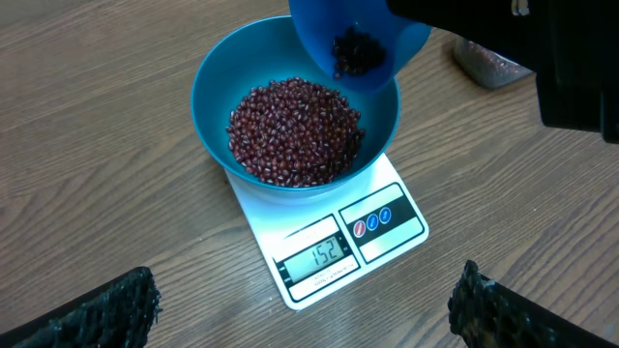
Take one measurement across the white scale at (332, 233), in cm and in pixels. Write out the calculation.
Physical size ≈ 14.9 cm
Edge pixels: (259, 243), (398, 177)
Size in pixels = sqrt((398 - 259)^2 + (243 - 177)^2) = 154 px
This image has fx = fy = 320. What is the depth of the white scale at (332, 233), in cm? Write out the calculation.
Depth = focal length * physical size / size in pixels = 320 * 14.9 / 154 = 31.0 cm
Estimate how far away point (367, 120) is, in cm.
29.9
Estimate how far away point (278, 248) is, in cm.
28.2
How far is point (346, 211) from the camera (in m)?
0.297
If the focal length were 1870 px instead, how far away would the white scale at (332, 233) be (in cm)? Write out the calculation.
Depth = focal length * physical size / size in pixels = 1870 * 14.9 / 154 = 180.9 cm
